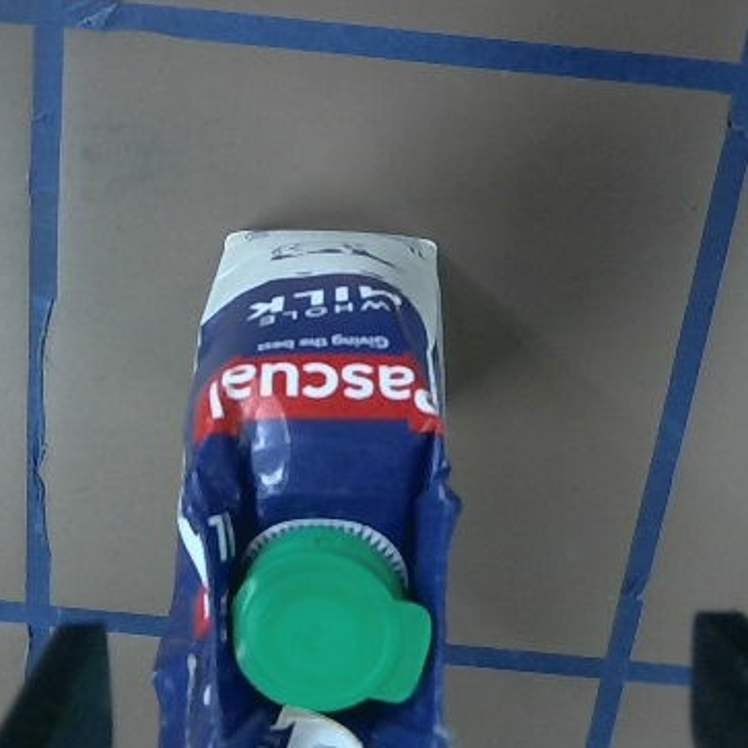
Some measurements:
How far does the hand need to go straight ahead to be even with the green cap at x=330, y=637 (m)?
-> 0.006m
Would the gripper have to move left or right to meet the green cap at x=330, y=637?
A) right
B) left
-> B
